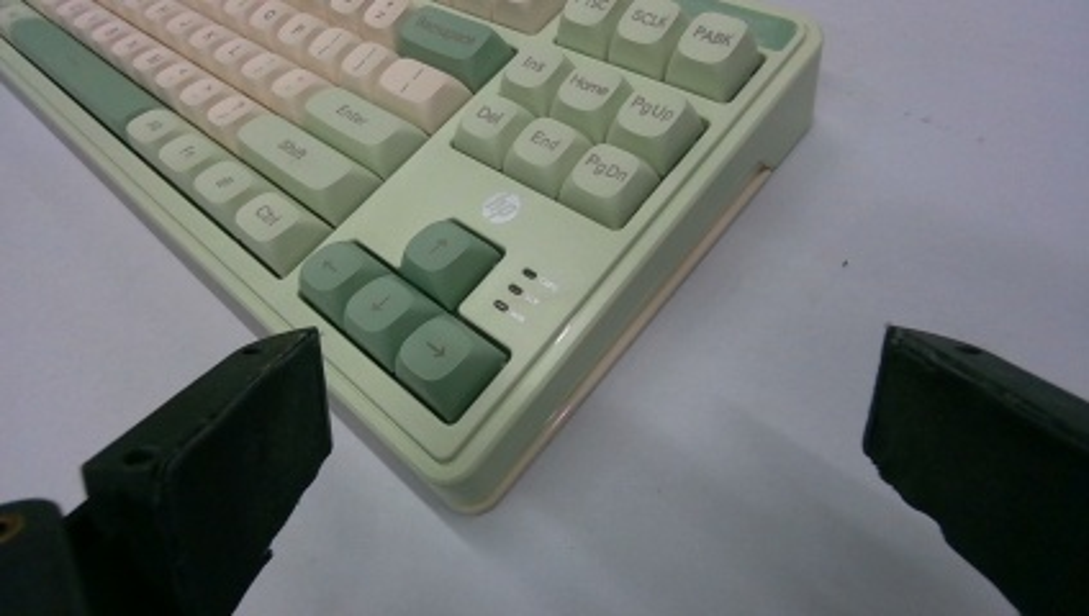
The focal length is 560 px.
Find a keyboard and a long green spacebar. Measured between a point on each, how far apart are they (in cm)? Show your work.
Keyboard: at (450, 173), depth ≈ 14.7 cm
Long green spacebar: at (93, 83), depth ≈ 19.9 cm
Difference across the image ≈ 14.5 cm
Depth difference = 19.9 - 14.7 = 5.2 cm
Straight-line distance = √(difference across the image² + depth difference²) = √(14.5² + 5.2²) = 15.4 cm
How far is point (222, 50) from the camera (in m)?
0.192
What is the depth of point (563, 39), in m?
0.162
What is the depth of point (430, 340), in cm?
11.5
